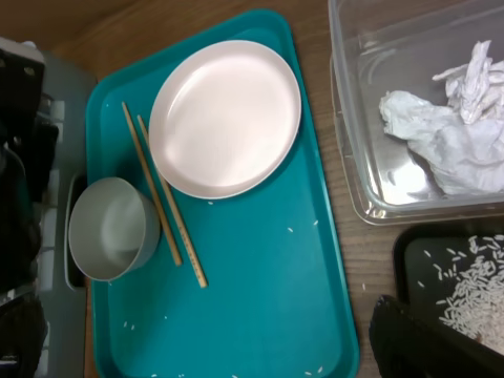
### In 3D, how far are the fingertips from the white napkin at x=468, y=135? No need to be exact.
Around 270 millimetres to the white napkin at x=468, y=135.

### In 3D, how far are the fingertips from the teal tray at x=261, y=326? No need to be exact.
Around 274 millimetres to the teal tray at x=261, y=326.

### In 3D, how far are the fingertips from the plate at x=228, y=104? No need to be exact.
Around 335 millimetres to the plate at x=228, y=104.

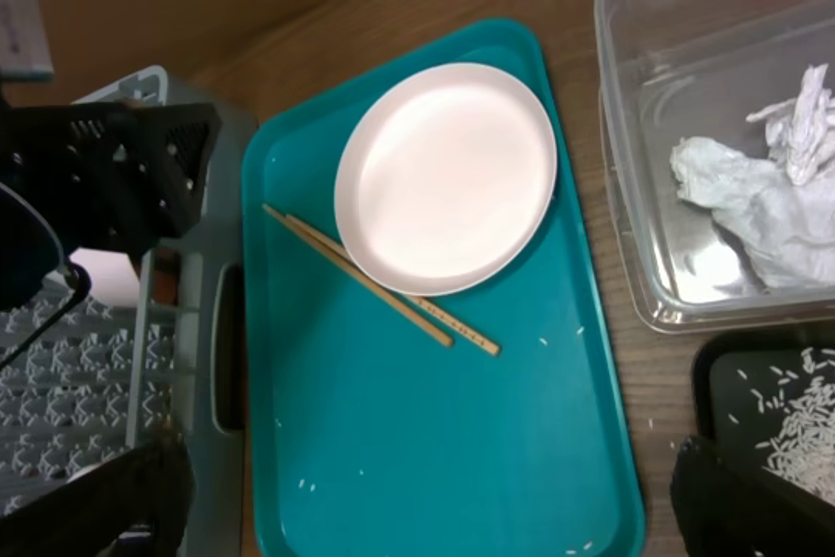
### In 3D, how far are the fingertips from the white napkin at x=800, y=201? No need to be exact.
Around 268 millimetres to the white napkin at x=800, y=201.

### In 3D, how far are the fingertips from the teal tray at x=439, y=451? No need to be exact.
Around 287 millimetres to the teal tray at x=439, y=451.

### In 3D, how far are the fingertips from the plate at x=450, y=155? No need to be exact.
Around 337 millimetres to the plate at x=450, y=155.

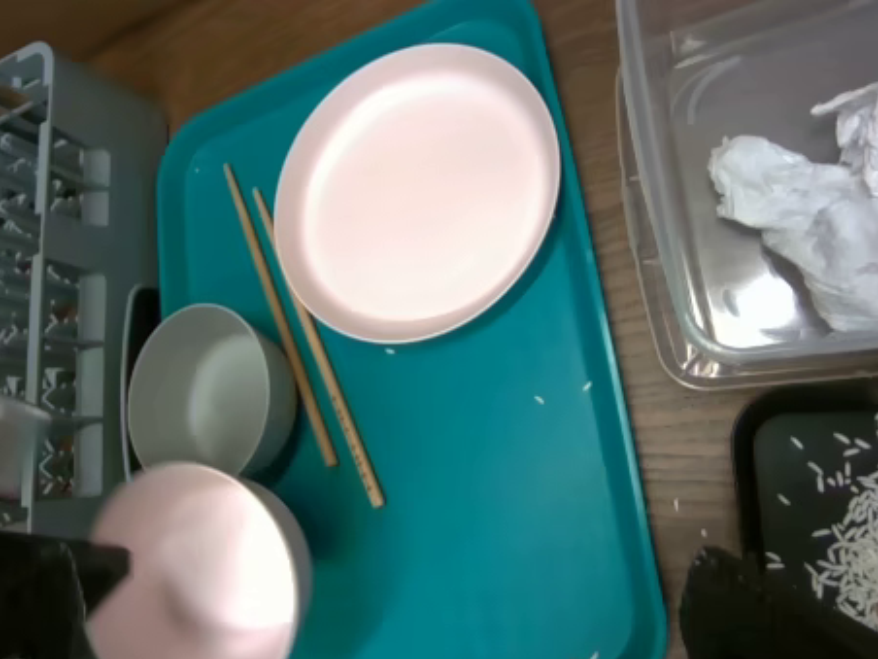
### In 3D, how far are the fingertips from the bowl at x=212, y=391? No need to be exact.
Around 371 millimetres to the bowl at x=212, y=391.

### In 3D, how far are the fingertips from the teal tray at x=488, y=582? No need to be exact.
Around 269 millimetres to the teal tray at x=488, y=582.

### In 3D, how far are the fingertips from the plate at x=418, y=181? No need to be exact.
Around 331 millimetres to the plate at x=418, y=181.

